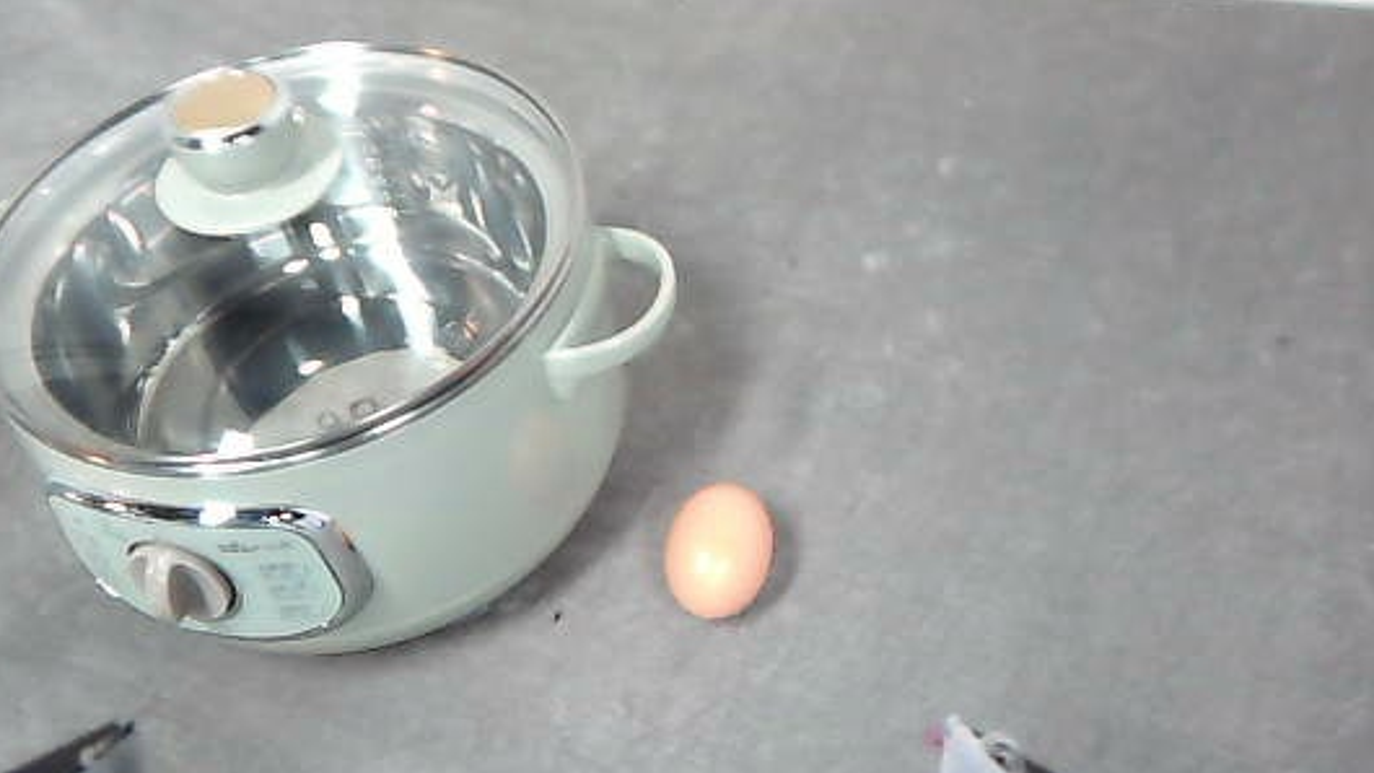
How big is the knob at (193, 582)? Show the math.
True size ≈ 3.3 cm
Edge pixels: (133, 582), (229, 582)
Size in pixels = 229 - 133 = 96 px
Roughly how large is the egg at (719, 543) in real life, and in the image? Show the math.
True size ≈ 5.5 cm
Edge pixels: (719, 483), (719, 618)
Size in pixels = 618 - 483 = 135 px
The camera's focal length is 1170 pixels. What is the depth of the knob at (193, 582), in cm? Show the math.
Depth = focal length × true size / size in pixels = 1170 × 3.3 / 96 = 40.2 cm
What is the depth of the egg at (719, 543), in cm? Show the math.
Depth = focal length × true size / size in pixels = 1170 × 5.5 / 135 = 47.7 cm
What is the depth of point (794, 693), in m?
0.451
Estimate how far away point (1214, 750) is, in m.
0.413
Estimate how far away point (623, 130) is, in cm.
67.0
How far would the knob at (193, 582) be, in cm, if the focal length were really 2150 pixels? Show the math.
Depth = focal length × true size / size in pixels = 2150 × 3.3 / 96 = 73.9 cm
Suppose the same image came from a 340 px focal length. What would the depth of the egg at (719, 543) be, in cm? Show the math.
Depth = focal length × true size / size in pixels = 340 × 5.5 / 135 = 13.9 cm
